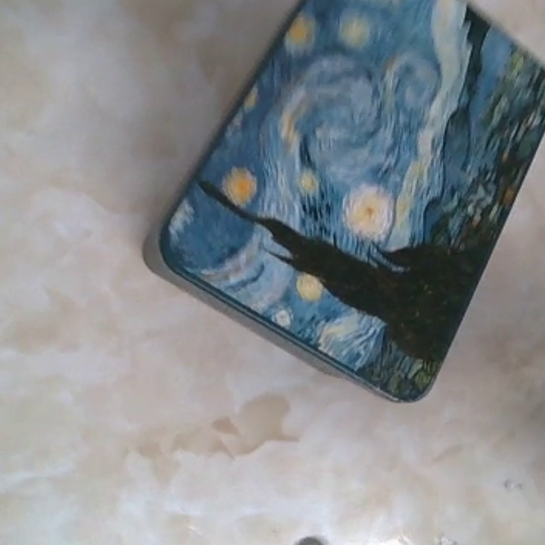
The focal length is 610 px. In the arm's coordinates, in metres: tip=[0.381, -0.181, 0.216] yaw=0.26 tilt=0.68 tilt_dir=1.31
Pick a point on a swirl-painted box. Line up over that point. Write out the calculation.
Swirl-painted box: pixel (335, 221)
Spot straight below the gripper: (124, 358)
Error right in the image ≈ 0.071 m
Error up in the image ≈ 0.058 m
Image right, in the arm's axes = (cos(yaw), sin(yaw)) = (cos(0.26), sin(0.26)) = (0.966, 0.257)
Image up, in the arm's axes = (-sin(yaw), cos(yaw)) = (-0.257, 0.966)
Move = error right * image right + error up * image up = 0.071 * (0.966, 0.257) + 0.058 * (-0.257, 0.966) = (0.054, 0.074) m
Goal = tip + move = (0.381, -0.181) + (0.054, 0.074) = (0.435, -0.107) m
Length of the move = sqrt(0.054^2 + 0.074^2) = 0.092 m
Lined up before the move (within 0.02 m)? 0.092 >= 0.02, so no
